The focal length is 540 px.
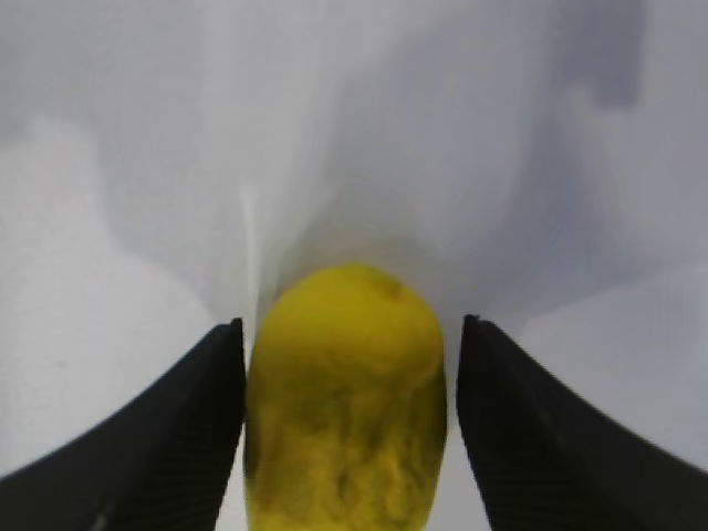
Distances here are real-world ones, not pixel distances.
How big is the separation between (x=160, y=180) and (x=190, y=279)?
2.6 cm

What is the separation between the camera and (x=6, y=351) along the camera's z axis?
0.142 metres

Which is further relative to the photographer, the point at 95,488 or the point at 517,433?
the point at 517,433

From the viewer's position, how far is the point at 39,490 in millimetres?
63

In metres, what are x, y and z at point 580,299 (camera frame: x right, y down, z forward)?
(0.061, 0.015, 0.148)

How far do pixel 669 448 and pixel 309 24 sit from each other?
6.04 inches

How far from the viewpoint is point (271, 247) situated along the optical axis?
14.1 cm

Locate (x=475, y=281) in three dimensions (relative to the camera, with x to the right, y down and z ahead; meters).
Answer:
(0.032, 0.010, 0.146)

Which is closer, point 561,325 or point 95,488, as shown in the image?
point 95,488

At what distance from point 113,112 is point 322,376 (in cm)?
8.0

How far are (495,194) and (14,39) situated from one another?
0.122m

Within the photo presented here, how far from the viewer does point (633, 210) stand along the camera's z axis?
14.4 centimetres

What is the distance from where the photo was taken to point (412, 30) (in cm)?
13.2

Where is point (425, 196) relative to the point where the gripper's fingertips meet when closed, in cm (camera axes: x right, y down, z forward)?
(1.9, -3.8, 2.0)

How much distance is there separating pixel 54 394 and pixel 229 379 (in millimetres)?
69

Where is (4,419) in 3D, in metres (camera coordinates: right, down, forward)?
(-0.093, 0.046, 0.145)

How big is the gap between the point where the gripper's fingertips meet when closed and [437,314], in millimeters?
35

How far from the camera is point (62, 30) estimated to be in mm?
126

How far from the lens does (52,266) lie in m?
0.138

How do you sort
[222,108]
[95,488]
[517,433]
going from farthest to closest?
[222,108] → [517,433] → [95,488]

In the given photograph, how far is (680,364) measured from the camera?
0.503ft

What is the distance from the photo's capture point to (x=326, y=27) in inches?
5.10

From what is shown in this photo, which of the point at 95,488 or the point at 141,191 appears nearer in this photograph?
the point at 95,488

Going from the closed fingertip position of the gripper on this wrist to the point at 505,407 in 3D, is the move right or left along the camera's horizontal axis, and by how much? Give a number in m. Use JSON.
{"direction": "right", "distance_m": 0.026}

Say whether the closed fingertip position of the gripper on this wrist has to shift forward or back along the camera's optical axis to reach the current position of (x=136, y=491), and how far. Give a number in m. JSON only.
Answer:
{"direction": "back", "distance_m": 0.057}

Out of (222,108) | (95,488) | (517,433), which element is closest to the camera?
(95,488)

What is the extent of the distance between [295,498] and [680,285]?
4.55 inches
